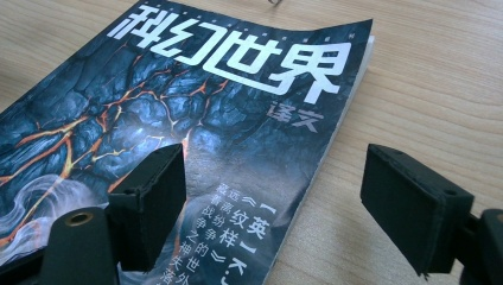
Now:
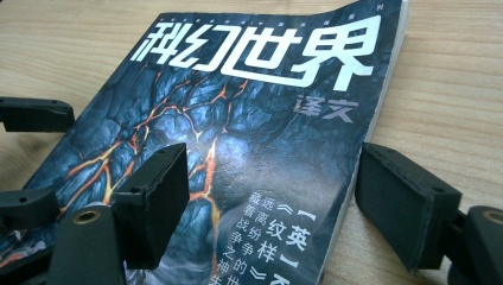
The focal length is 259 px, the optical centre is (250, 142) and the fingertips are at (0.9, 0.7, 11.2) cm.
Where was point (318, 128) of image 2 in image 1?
[287, 133]
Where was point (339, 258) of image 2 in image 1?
[290, 248]
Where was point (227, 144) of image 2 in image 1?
[202, 136]
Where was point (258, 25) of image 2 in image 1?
[243, 31]
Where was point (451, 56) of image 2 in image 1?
[398, 93]
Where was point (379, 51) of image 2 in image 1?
[346, 74]
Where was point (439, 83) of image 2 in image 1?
[386, 113]
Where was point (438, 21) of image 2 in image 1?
[392, 63]
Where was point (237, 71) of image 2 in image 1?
[219, 70]
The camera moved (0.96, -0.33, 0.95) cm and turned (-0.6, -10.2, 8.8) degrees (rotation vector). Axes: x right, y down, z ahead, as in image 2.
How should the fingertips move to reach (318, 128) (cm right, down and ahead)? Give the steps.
Same point in image 1: (287, 133)
Lens distortion: small
Corrected for the turn = (287, 133) rotated by (0.6, 10.2, -8.8) degrees = (334, 120)
Shift in x = 334 − 318 = 16 px
Pixels from centre = 334 − 250 = 84 px
Depth = (focal length × move right − pixels from centre × move ahead) ÷ shift = (259 × 0.96 − 84 × 0.95) ÷ 16 = (248.64 − 79.8) ÷ 16 = 168.84 ÷ 16 = 10.6 cm
Right of the camera = (x − centre x) × depth ÷ focal length = (318 − 250) × 10.6 ÷ 259 = 2.8 cm
Down from the camera = (y − centre y) × depth ÷ focal length = (128 − 142) × 10.6 ÷ 259 = -0.6 cm
Offset = (right, down, depth) − fingertips = (2.8, -0.6, 10.6) − (0.9, 0.7, 11.2) = (1.9, -1.3, -0.6) cm
Between the fingers? maybe
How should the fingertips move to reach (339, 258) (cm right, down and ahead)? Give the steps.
Same point in image 1: (290, 248)
Lens distortion: small
Corrected for the turn = (290, 248) rotated by (0.6, 10.2, -8.8) degrees = (355, 239)
Shift in y = 239 − 258 = -19 px
Pixels from centre = 239 − 142 = 97 px
Depth = (focal length × move down − pixels from centre × move ahead) ÷ shift = (259 × (-0.33) − 97 × 0.95) ÷ (-19) = (-85.47 − 92.15) ÷ (-19) = -177.62 ÷ (-19) = 9.3 cm
Right of the camera = (x − centre x) × depth ÷ focal length = (339 − 250) × 9.3 ÷ 259 = 3.2 cm
Down from the camera = (y − centre y) × depth ÷ focal length = (258 − 142) × 9.3 ÷ 259 = 4.2 cm
Offset = (right, down, depth) − fingertips = (3.2, 4.2, 9.3) − (0.9, 0.7, 11.2) = (2.3, 3.5, -1.9) cm
Between the fingers? no
